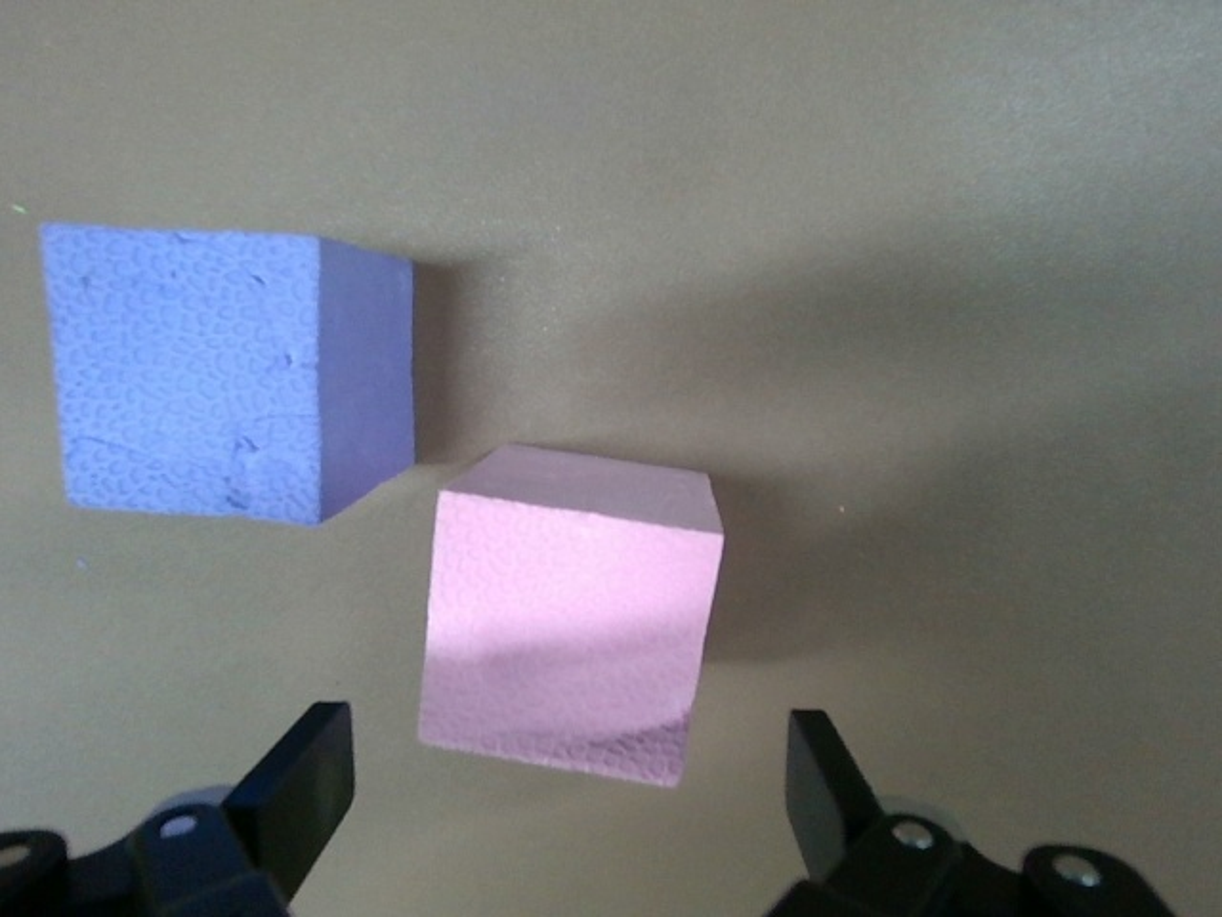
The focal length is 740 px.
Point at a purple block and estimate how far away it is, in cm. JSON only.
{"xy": [228, 373], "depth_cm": 15.4}
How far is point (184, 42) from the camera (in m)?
0.201
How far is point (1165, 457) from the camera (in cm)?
20.0
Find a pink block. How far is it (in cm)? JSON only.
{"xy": [571, 614], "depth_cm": 15.6}
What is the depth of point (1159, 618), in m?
0.208
